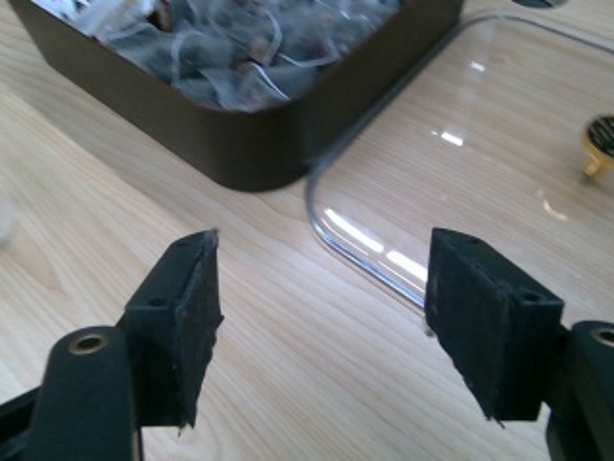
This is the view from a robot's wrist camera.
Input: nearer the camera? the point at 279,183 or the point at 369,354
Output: the point at 369,354
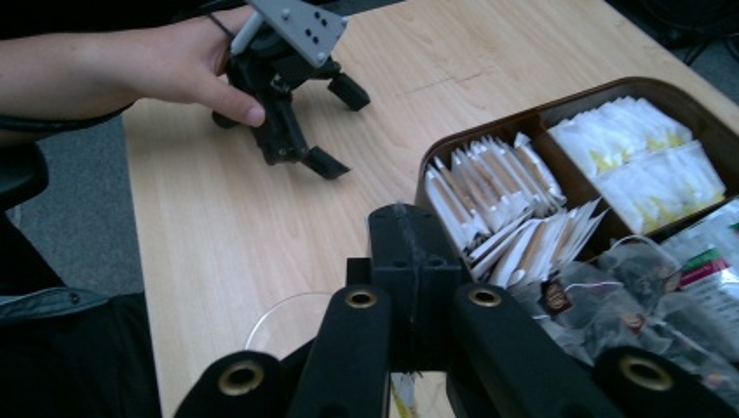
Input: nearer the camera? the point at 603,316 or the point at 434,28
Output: the point at 603,316
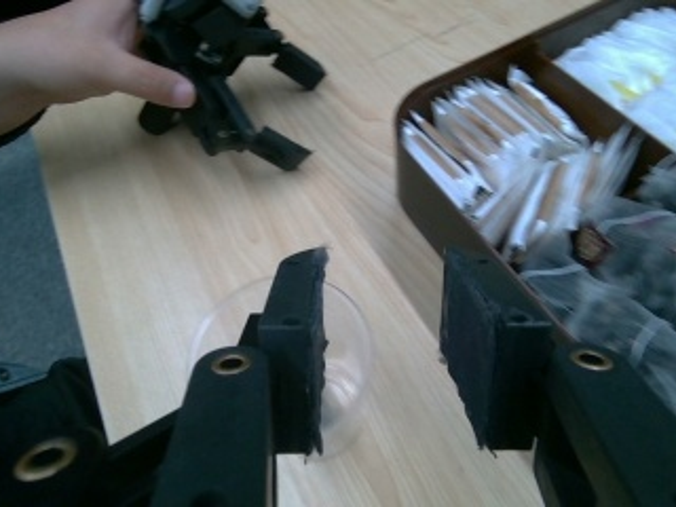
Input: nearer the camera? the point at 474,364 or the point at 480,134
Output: the point at 474,364
